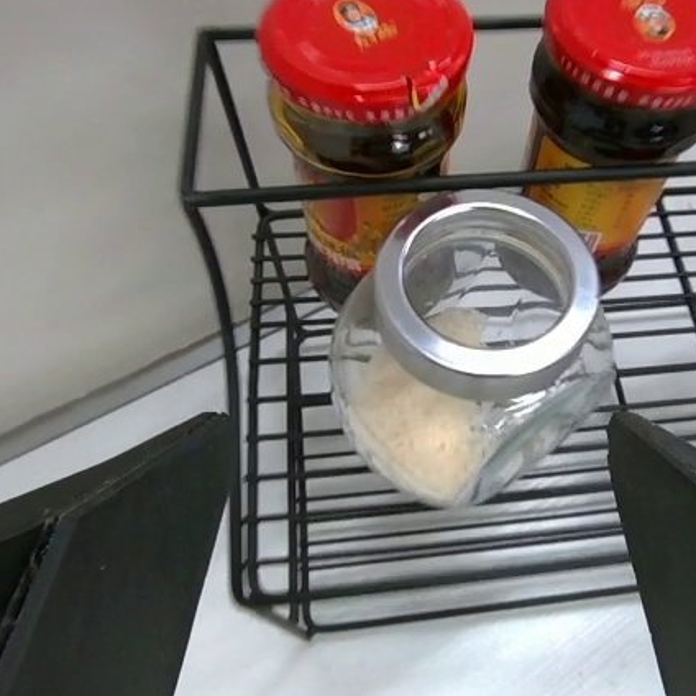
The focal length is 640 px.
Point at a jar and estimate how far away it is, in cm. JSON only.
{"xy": [463, 380], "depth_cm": 17.9}
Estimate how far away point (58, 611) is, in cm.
8.3
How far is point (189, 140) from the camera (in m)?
0.207
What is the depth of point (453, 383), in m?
0.182
